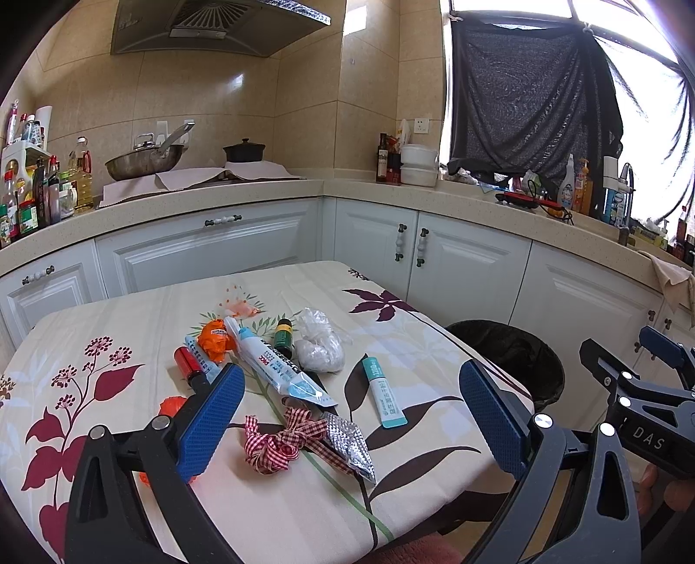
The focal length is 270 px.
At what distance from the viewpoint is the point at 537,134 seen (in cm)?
84.4

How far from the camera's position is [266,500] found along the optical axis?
14.6cm

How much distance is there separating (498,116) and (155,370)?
1.503 m

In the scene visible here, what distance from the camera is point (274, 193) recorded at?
79.7cm

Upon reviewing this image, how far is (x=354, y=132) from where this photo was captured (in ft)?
3.416

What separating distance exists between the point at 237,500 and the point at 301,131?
4.405 feet

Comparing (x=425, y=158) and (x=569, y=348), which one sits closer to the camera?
(x=569, y=348)

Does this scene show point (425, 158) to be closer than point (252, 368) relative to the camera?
No

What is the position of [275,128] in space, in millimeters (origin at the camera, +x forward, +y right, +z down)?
(1210, -415, -889)

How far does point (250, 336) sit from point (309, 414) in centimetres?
11.5

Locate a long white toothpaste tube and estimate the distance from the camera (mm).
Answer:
(278, 364), 257 mm

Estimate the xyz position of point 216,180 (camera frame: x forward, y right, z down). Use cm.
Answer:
(68.8, -41.4, -34.0)

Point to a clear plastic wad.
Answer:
(321,342)

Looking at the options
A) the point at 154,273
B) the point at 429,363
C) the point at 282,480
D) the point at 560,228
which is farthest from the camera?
the point at 154,273

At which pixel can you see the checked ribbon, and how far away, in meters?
(278, 438), 0.179 meters

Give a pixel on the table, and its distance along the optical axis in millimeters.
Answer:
[130, 321], 331 millimeters

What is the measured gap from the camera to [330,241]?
1026mm

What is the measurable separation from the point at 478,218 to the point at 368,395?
21.76 inches

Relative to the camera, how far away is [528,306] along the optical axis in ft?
1.970

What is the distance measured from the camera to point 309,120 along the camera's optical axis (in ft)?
3.430

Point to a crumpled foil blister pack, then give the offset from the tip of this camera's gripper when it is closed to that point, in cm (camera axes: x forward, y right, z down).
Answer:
[352,442], offset (6.1, 0.1, 8.7)

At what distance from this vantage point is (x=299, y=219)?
928 mm

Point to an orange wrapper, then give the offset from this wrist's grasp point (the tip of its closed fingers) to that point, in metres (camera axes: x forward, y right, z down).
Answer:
(215, 341), offset (0.141, -0.154, 0.022)
